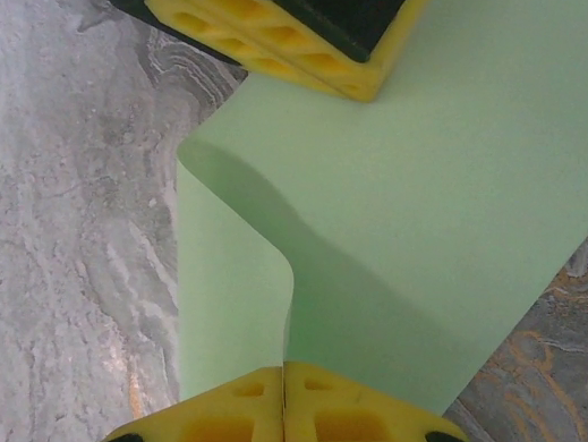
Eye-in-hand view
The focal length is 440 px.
point (322, 33) or point (406, 217) in front:
point (322, 33)
point (275, 136) depth from viewpoint:
13 centimetres
distance camera to point (139, 377):
12 centimetres
distance from camera to point (256, 404):
7 centimetres
